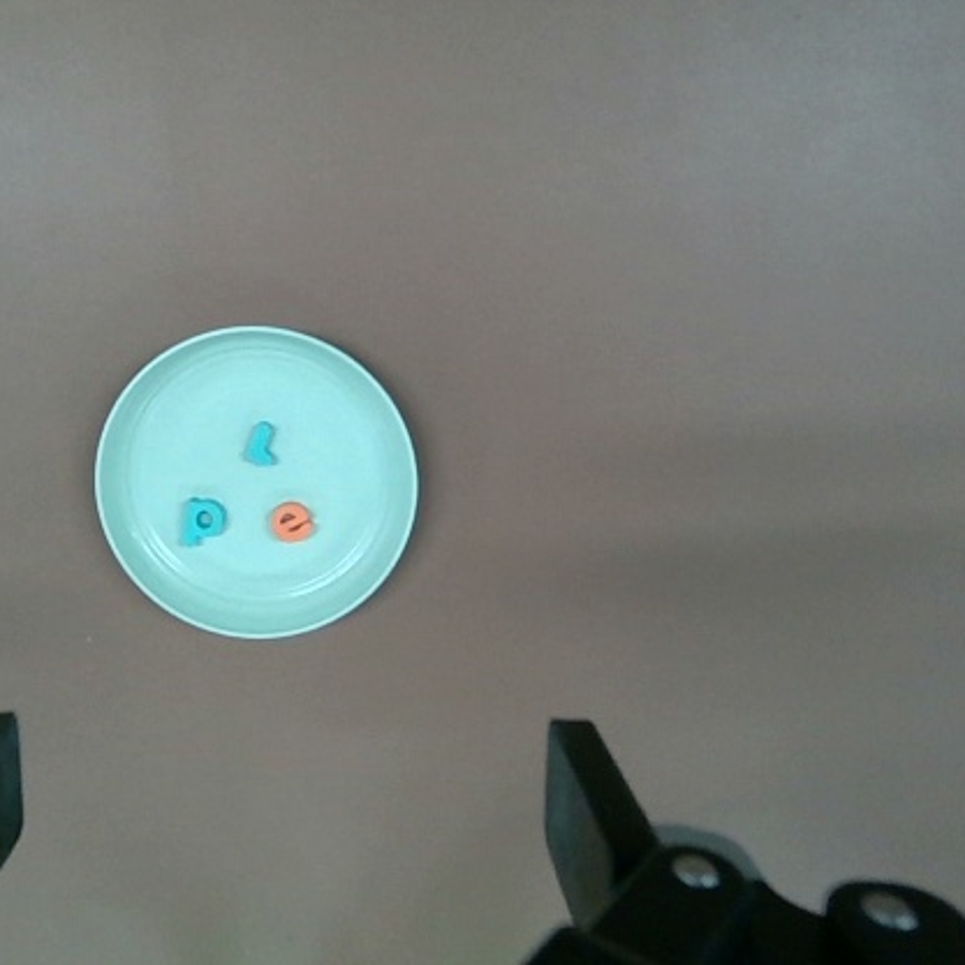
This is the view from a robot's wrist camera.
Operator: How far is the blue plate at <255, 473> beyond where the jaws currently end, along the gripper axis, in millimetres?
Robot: around 408 mm
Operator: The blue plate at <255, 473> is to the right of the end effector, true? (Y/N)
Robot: N
